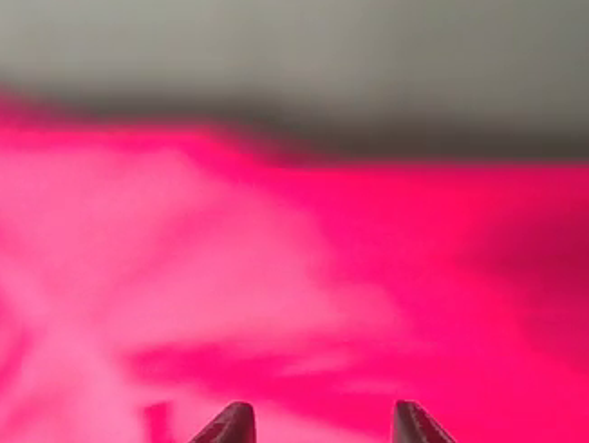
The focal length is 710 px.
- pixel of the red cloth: 485,295
